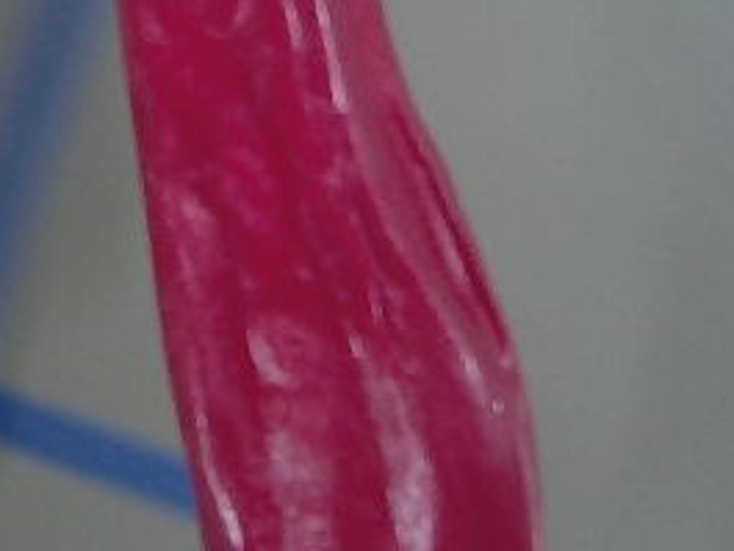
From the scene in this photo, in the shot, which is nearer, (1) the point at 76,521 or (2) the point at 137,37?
(2) the point at 137,37

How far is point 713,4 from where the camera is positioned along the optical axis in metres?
0.272

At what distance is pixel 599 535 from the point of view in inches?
10.82

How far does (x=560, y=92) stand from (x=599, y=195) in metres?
0.023

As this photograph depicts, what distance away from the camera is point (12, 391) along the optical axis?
23.8cm

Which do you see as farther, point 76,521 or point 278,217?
point 76,521

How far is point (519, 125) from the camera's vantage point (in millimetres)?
262

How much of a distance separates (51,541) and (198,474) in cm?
11.9

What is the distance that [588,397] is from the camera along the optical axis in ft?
0.889

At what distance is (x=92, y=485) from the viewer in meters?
0.244

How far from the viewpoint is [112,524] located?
0.807ft

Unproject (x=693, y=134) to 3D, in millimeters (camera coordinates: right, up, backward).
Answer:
(68, 30, -273)

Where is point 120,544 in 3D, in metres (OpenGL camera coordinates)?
(-0.047, -0.051, -0.247)

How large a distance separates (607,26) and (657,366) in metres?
0.071

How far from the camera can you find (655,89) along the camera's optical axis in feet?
0.884

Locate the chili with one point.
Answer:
[333, 430]
